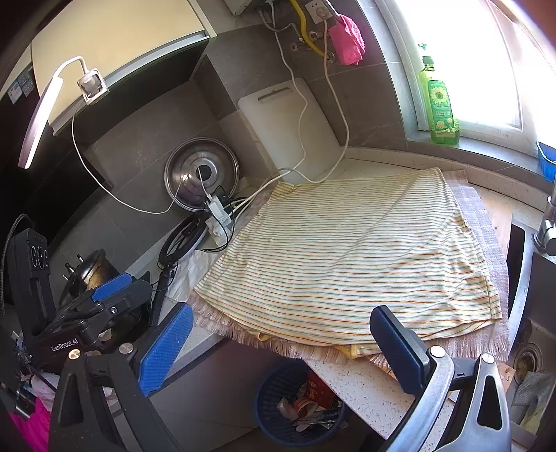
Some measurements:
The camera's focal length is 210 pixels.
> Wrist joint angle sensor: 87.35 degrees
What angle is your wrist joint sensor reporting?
My wrist joint sensor is reporting 87.35 degrees.
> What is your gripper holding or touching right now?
My gripper isn't holding or touching anything.
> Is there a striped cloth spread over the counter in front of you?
Yes, a striped cloth is spread over the counter.
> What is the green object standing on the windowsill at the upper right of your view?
A green plastic bottle
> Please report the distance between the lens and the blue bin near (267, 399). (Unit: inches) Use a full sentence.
The depth of the blue bin near (267, 399) is 18.5 inches.
